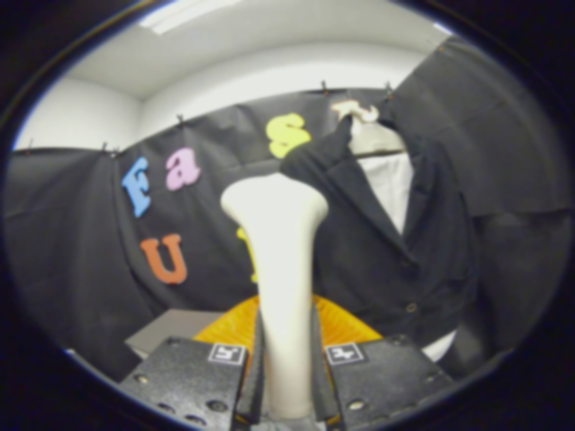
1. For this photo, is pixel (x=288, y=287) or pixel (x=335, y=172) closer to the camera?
Pixel (x=288, y=287) is the nearer one.
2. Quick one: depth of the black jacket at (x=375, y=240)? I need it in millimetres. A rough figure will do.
Maybe 315 mm.
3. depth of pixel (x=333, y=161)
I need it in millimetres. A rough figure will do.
The camera is 342 mm from pixel (x=333, y=161).
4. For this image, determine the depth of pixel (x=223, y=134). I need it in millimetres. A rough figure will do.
833 mm.
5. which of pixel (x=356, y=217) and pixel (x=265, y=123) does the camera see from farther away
Pixel (x=265, y=123) is further away.
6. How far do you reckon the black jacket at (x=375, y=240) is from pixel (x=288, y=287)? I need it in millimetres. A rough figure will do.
That's roughly 260 mm.
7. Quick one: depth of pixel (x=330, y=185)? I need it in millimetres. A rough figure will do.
Approximately 342 mm.
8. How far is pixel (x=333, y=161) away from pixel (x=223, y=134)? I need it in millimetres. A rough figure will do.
About 719 mm.
